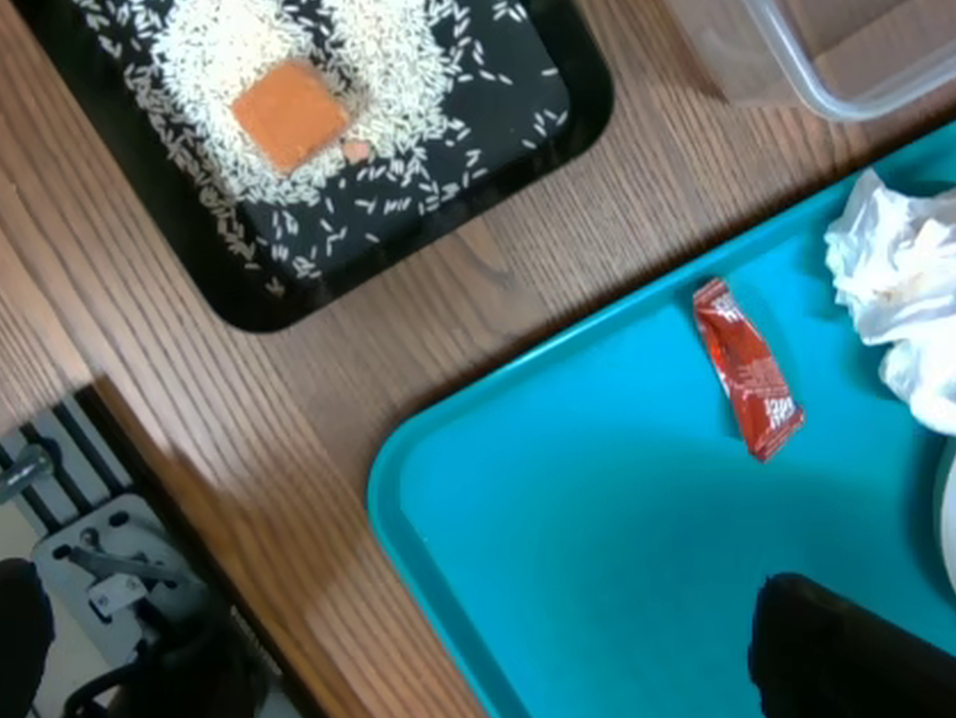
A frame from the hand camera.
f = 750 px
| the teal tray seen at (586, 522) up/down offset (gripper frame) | 171 millimetres down |
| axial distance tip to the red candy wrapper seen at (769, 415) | 213 millimetres |
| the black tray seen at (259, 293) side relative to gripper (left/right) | left |
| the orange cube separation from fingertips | 249 millimetres |
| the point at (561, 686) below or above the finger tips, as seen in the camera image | below |
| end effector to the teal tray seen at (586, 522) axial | 219 millimetres |
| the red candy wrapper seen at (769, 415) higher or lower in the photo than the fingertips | higher |
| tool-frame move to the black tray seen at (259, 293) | 67 millimetres left, 63 millimetres down and 253 millimetres forward |
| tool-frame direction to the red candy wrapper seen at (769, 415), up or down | down |
